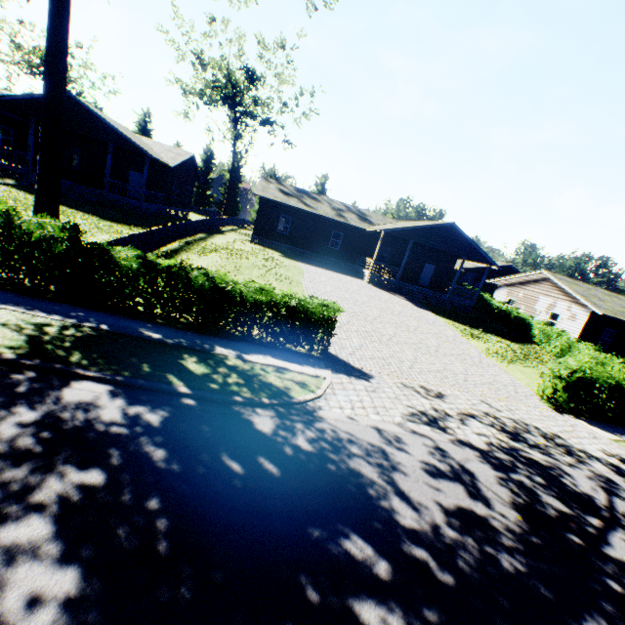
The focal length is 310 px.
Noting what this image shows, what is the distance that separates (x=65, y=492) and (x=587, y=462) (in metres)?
12.2

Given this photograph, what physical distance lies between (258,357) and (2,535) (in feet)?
19.9

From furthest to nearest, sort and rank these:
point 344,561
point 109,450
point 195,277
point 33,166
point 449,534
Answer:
point 33,166 > point 195,277 > point 449,534 > point 109,450 > point 344,561

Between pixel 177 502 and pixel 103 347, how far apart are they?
4.54 meters

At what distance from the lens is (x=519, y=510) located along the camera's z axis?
6.05 meters

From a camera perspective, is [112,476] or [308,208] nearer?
[112,476]

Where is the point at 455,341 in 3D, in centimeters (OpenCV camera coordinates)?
(810, 163, 1770)

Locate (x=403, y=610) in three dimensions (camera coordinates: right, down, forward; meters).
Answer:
(1.08, 3.53, 3.70)

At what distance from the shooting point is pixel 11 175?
78.3 ft

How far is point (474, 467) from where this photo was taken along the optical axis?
23.0 feet

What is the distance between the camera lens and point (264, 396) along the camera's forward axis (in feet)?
23.3

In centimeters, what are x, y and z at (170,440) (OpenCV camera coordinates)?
(-236, 214, 520)

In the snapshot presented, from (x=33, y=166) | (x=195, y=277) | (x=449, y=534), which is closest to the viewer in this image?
(x=449, y=534)

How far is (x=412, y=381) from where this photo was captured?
36.4 feet

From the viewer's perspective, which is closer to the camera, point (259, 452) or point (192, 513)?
point (192, 513)

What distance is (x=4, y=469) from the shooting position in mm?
3943

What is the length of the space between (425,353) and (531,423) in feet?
15.8

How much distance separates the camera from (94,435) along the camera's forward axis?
15.9ft

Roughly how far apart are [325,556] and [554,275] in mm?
32021

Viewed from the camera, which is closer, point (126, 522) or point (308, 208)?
point (126, 522)

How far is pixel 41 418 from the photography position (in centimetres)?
487

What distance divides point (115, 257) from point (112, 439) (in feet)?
19.6

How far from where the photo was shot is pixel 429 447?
7.24m
